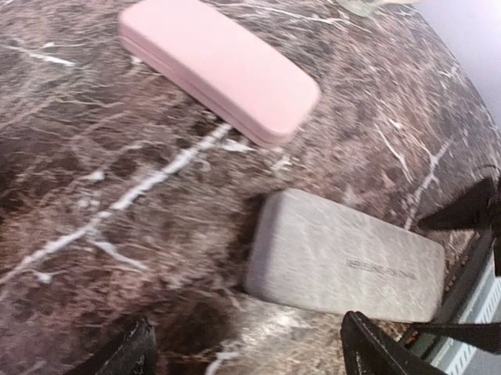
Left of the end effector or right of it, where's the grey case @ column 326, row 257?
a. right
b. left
a

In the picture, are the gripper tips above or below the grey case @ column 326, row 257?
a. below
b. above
a

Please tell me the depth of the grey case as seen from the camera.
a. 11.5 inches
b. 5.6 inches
b

